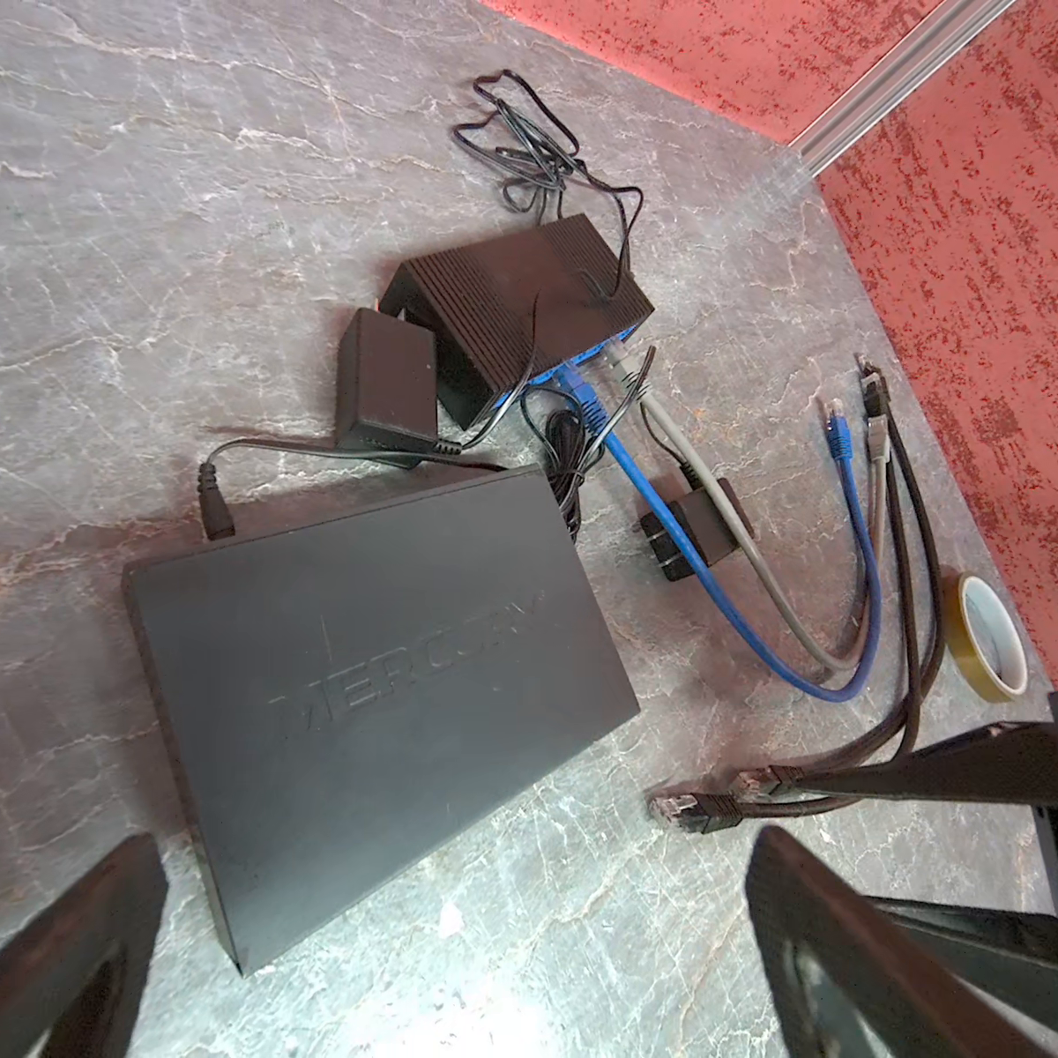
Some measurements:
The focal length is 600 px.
In a depth map coloured red for near and blue for far, would the tape roll be bluer than the switch?
(1) no
(2) yes

2

After img = np.flipud(img), which side of the switch is the tape roll on, right or left?
(1) left
(2) right

2

If a background remover erased everything farther away than the nearer of the tape roll and the switch, would the tape roll be erased?
(1) yes
(2) no

1

Someone told to hand over the right one of the tape roll and the switch, as seen in this photo, gives the tape roll. Was that wrong?
(1) no
(2) yes

1

